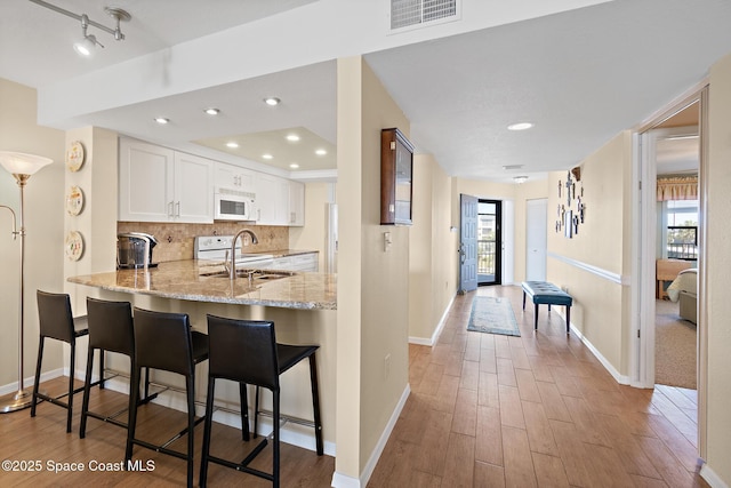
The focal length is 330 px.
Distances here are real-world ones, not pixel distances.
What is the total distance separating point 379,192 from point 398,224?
249 mm

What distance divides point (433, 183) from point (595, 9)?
2520 mm

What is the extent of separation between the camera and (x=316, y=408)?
193cm

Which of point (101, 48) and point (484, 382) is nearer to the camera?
point (101, 48)

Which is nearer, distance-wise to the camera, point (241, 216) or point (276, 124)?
point (276, 124)

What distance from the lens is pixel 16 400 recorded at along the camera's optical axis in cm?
246

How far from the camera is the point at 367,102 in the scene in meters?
1.71

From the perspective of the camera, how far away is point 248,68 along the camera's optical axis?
1856 millimetres

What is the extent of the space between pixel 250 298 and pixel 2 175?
8.35 feet

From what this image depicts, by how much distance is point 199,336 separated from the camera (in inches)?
82.0

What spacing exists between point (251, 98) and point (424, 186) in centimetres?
216

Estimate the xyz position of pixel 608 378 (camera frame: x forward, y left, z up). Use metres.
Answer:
(2.94, -2.17, -1.21)

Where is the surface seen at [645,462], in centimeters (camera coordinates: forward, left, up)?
(187, -160, -124)

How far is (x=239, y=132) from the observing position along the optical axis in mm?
2840

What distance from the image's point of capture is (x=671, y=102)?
2.21 m

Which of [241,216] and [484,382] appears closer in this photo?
[484,382]

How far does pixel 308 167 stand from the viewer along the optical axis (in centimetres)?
532

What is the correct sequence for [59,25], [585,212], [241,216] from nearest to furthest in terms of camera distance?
[59,25], [585,212], [241,216]

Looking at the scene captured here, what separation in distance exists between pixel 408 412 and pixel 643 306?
2168 millimetres

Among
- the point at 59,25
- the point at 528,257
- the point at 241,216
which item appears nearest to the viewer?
the point at 59,25

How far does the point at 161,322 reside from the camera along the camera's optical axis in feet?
5.71

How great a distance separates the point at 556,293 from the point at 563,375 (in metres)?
1.44

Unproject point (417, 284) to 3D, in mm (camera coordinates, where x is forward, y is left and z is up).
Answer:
(3801, -601, -462)
